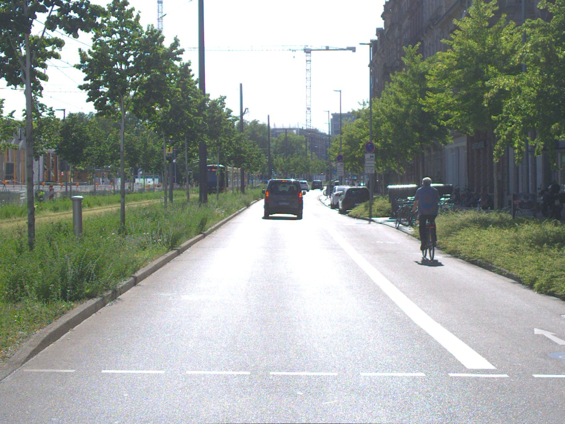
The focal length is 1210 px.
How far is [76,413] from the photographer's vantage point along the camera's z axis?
8129 millimetres

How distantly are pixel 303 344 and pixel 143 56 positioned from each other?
52.5 ft

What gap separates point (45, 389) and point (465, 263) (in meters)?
17.3

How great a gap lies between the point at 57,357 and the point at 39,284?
404 centimetres

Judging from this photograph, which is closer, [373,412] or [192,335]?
[373,412]

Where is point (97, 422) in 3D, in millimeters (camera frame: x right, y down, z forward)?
(-1170, 1322, 7662)

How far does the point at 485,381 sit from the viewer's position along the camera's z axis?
974 centimetres

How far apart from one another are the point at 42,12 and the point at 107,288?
170 inches

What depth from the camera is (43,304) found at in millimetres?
13561

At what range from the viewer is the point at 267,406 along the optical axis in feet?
27.7

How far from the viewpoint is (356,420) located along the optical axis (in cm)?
805

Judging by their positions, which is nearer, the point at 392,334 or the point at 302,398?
the point at 302,398

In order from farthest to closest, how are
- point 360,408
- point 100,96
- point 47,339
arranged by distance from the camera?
point 100,96
point 47,339
point 360,408

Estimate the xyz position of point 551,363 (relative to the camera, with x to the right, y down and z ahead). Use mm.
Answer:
(2393, 1340, 10751)

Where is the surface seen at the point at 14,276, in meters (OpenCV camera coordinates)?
(-2.97, 0.71, 13.45)

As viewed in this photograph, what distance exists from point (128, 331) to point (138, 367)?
7.76ft

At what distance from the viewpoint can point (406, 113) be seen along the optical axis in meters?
57.2

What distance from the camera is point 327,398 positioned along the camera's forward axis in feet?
28.9

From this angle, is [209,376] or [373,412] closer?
[373,412]

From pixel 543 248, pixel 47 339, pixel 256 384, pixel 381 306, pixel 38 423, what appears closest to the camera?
pixel 38 423

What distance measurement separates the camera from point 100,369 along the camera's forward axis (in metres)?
10.0

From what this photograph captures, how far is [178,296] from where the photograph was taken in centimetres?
1647

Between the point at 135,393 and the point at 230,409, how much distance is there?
943 mm
